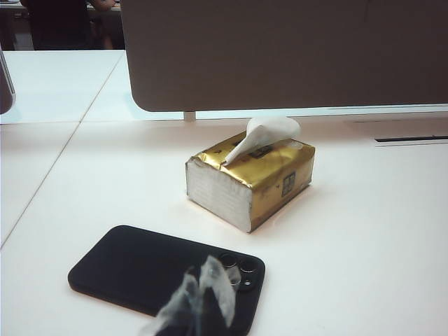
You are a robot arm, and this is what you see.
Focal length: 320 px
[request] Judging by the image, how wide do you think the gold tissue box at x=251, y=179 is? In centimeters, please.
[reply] My estimate is 13.8 centimeters.
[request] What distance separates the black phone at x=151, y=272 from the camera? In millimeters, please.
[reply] The black phone at x=151, y=272 sits about 278 millimeters away.
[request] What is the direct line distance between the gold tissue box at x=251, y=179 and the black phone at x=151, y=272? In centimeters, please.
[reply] Best guess: 12.8 centimeters.
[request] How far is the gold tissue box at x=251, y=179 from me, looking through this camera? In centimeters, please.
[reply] About 32.2 centimeters from the camera.
